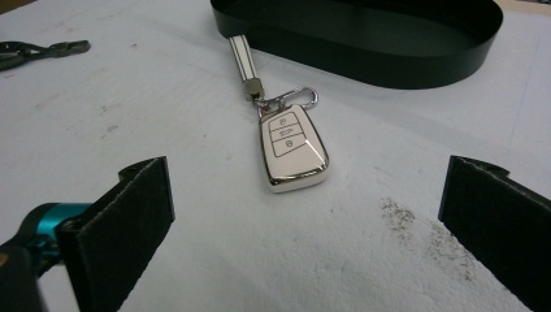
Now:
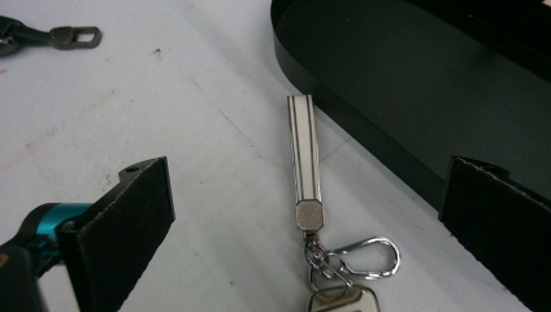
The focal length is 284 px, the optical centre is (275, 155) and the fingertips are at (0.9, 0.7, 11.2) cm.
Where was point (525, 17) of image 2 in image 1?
out of view
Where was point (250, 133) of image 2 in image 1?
[206, 67]
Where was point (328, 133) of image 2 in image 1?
[260, 57]
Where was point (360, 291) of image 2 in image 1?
[291, 104]
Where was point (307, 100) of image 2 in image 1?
[242, 37]
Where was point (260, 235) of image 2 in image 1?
[221, 110]
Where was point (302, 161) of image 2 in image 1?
[243, 64]
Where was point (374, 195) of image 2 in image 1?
[296, 75]
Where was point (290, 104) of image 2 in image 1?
[231, 41]
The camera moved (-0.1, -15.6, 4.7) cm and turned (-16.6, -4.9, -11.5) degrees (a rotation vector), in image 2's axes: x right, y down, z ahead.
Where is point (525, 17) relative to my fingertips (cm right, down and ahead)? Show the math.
In image 1: out of view, so can't triangulate
Depth: about 19.2 cm
Right of the camera: about 17.1 cm
Down from the camera: about -9.4 cm
Offset = (right, down, depth) - fingertips = (17.1, -9.4, 19.2) - (0.9, 0.7, 11.2) = (16.2, -10.1, 8.0) cm
Would closing now pinch that exact spot? no
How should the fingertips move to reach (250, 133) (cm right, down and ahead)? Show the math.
In image 1: (206, 67)
Lens distortion: small
Without the rotation = (206, 67) rotated by (16.6, 4.9, 11.5) degrees = (253, -44)
Shift in y = -44 - 133 = -177 px
Pixels from centre = -44 - 155 = -199 px
Depth = (focal length * move down - pixels from centre * move ahead) / shift = (284 * (-15.6) - (-199) * 4.7) / (-177) = (-4430.4 - (-935.3)) / (-177) = -3495.1 / (-177) = 19.7 cm
Right of the camera = (x - centre x) * depth / focal length = (250 - 275) * 19.7 / 284 = -1.7 cm
Down from the camera = (y - centre y) * depth / focal length = (133 - 155) * 19.7 / 284 = -1.5 cm
Offset = (right, down, depth) - fingertips = (-1.7, -1.5, 19.7) - (0.9, 0.7, 11.2) = (-2.6, -2.2, 8.5) cm
Would closing now pinch that exact spot? no
